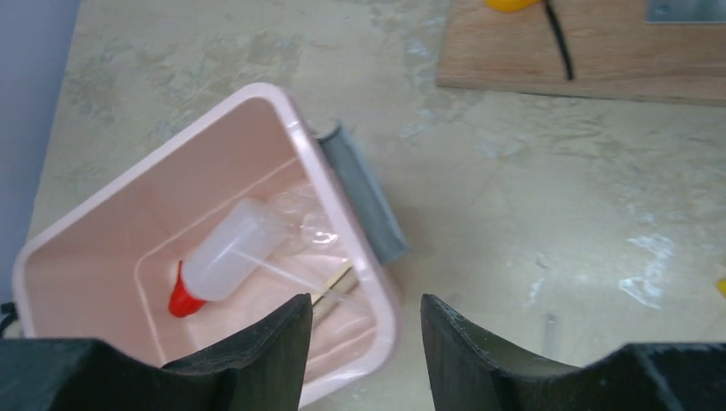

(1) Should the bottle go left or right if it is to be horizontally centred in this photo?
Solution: right
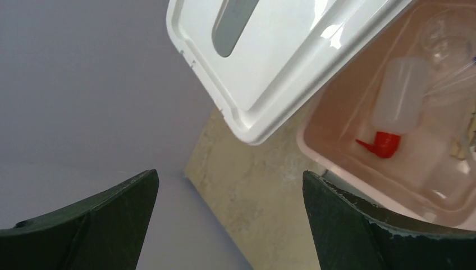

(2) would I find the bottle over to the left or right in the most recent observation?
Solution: right
